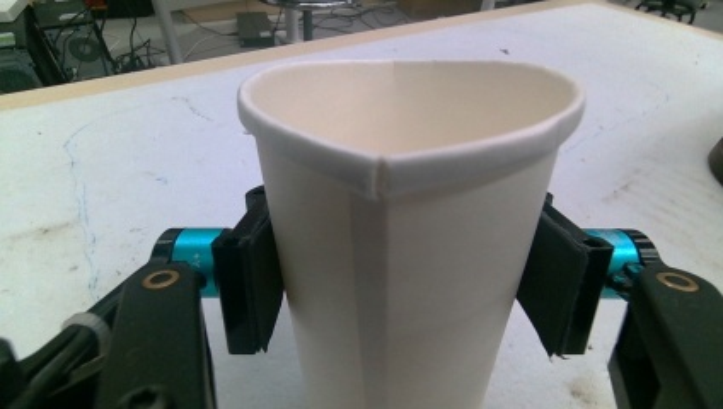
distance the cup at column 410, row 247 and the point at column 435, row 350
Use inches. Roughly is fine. 1
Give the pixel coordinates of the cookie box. not in this picture
